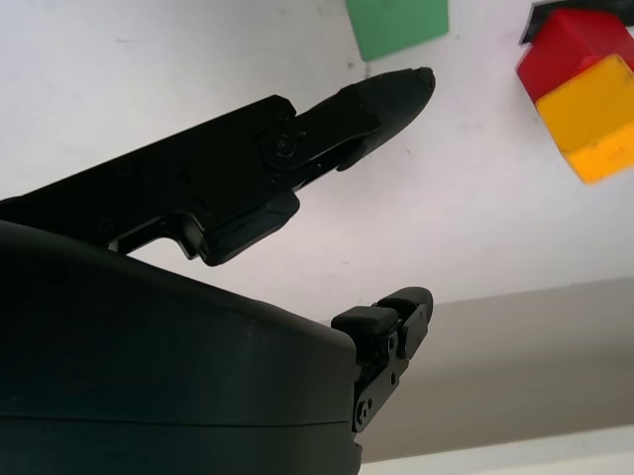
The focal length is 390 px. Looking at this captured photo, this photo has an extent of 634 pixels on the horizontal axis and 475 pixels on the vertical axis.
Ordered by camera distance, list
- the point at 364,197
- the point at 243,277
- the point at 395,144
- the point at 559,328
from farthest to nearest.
the point at 559,328
the point at 243,277
the point at 364,197
the point at 395,144

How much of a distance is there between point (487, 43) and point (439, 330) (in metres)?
0.692

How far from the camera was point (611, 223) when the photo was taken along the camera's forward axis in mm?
526

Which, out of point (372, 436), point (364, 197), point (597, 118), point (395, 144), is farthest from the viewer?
point (372, 436)

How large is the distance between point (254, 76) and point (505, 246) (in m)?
0.446

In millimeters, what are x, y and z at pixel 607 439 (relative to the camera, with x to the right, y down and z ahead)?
(474, 338, 648)

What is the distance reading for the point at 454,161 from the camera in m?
0.377

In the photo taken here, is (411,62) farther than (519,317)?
No

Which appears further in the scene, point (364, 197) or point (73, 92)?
point (364, 197)

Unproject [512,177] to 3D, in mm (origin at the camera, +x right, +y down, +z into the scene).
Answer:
(198, -64, 408)

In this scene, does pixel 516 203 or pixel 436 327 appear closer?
pixel 516 203

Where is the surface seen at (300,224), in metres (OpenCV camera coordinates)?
(-0.029, -0.017, 0.457)

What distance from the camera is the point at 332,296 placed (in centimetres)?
68.1

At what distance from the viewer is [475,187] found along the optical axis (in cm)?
42.0

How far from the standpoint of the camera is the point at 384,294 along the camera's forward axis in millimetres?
691

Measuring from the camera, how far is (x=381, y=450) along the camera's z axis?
2.534ft

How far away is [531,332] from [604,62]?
2.640 ft

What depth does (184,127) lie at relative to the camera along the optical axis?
11.97 inches

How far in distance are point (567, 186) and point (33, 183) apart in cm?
54.4

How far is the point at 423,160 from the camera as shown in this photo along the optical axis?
1.215 ft

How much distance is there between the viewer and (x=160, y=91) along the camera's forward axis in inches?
10.77

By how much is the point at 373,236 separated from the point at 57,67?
359 millimetres

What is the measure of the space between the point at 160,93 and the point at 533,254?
55.7cm
